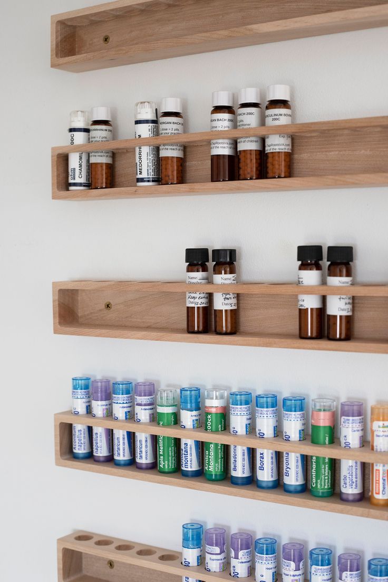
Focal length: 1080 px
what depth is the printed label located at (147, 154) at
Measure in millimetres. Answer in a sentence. The distance between the lens and the printed label located at (147, 154) is 713 mm.
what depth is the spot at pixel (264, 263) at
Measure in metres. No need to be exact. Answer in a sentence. Measured from the camera, the spot at pixel (264, 263) is 0.70 m away.
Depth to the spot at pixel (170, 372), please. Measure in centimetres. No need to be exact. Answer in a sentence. The spot at pixel (170, 372) is at a depth of 75 cm.
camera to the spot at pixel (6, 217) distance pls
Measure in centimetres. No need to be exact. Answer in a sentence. The camera is separated from the spot at pixel (6, 217) by 81 cm.
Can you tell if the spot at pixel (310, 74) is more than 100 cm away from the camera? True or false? False.
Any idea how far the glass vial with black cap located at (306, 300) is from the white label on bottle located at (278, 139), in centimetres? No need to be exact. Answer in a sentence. A straight line from the glass vial with black cap located at (306, 300) to the white label on bottle located at (278, 139) would be 10 cm long.
